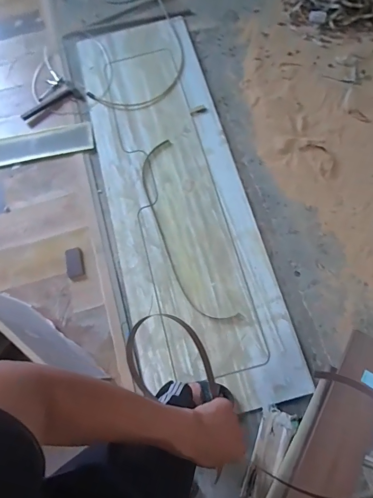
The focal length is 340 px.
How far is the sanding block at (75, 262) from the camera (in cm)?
157.4
